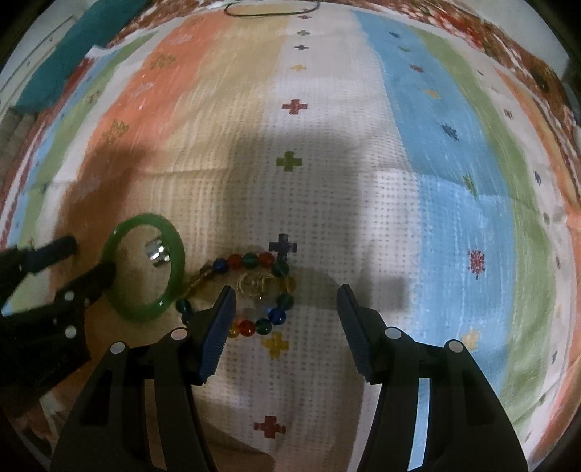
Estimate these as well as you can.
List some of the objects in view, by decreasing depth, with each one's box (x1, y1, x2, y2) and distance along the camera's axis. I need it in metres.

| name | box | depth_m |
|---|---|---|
| silver ring | [145, 236, 170, 268] | 0.127 |
| gold wire ring | [236, 272, 276, 298] | 0.122 |
| colorful beaded bracelet | [176, 252, 296, 338] | 0.122 |

